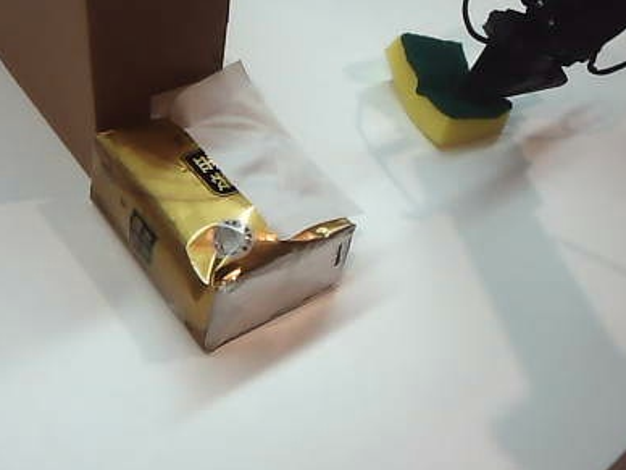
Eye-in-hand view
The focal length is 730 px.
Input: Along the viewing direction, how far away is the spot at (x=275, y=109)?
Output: 57.2 cm
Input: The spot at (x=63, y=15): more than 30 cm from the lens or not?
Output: Yep
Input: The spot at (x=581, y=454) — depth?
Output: 41.0 cm
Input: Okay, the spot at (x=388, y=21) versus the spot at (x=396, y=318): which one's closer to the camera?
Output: The spot at (x=396, y=318)
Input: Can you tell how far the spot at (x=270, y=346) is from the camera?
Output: 41.8 cm
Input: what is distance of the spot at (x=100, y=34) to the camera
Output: 39.1 cm
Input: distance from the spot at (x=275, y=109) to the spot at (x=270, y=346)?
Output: 22.4 cm
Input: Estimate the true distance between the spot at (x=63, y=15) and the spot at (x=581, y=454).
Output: 37.5 cm
